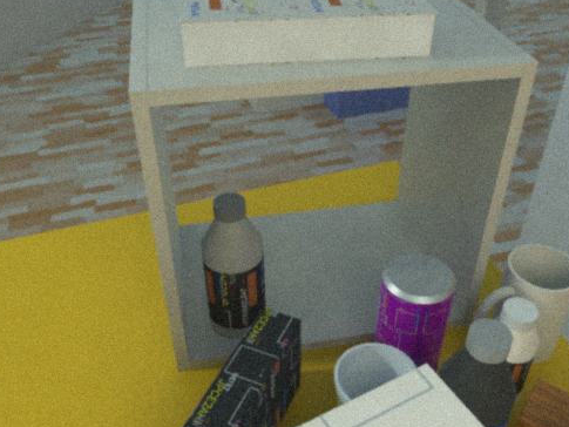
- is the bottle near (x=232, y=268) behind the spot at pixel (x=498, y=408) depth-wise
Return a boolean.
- True
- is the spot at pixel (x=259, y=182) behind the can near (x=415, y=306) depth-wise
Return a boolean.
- True
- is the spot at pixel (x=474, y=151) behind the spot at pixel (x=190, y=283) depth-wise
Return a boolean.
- False
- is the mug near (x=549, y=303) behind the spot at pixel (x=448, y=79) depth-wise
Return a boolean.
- True
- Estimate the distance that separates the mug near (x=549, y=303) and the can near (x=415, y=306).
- 14.0 centimeters
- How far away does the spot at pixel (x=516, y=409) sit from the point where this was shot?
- 56.7 centimeters
